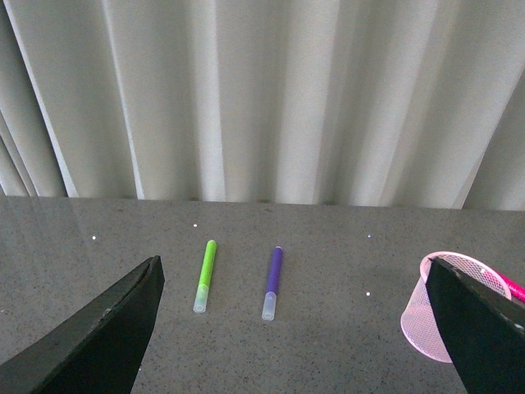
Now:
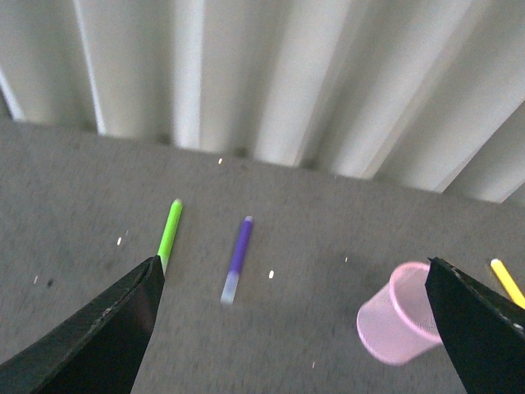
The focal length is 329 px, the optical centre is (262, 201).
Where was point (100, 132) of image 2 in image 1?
[139, 197]
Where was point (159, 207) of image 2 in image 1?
[196, 248]
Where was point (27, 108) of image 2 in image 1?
[80, 186]
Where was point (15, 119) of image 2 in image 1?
[70, 195]
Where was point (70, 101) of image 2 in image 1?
[113, 176]
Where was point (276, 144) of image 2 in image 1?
[294, 184]
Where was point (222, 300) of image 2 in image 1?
[263, 318]
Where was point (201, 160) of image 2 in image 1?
[229, 208]
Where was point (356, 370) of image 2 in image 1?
[410, 371]
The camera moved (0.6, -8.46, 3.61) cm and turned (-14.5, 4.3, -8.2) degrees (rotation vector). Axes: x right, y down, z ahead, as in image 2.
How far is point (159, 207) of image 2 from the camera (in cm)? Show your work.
Match in image 1: (196, 248)
Lens distortion: small
Corrected for the turn = (196, 248) rotated by (14.5, -4.3, 8.2) degrees = (170, 153)
Shift in y = 153 - 207 = -54 px
Pixels from centre = 153 - 201 = -48 px
Depth = (focal length * move down - pixels from centre * move ahead) / shift = (329 * (-8.46) - (-48) * 3.61) / (-54) = (-2783.34 - (-173.28)) / (-54) = -2610.06 / (-54) = 48.3 cm
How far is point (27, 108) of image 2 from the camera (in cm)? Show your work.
Match in image 1: (80, 186)
Lens distortion: small
Corrected for the turn = (80, 186) rotated by (14.5, -4.3, 8.2) degrees = (45, 66)
Shift in y = 66 - 108 = -42 px
Pixels from centre = 66 - 201 = -135 px
Depth = (focal length * move down - pixels from centre * move ahead) / shift = (329 * (-8.46) - (-135) * 3.61) / (-42) = (-2783.34 - (-487.35)) / (-42) = -2295.99 / (-42) = 54.7 cm
